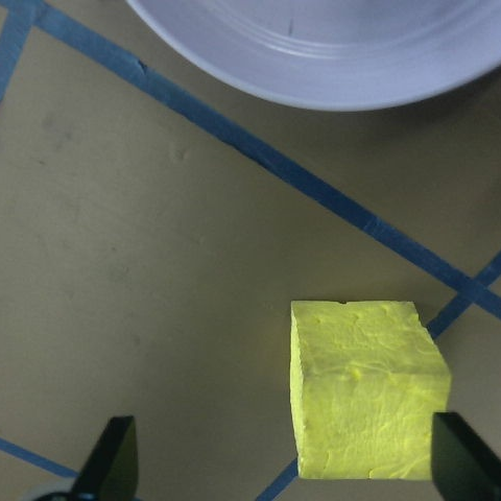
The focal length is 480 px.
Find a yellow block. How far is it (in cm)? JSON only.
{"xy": [371, 376], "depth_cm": 18.6}
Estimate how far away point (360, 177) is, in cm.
21.2
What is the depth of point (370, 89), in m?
0.17
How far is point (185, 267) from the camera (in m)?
0.23
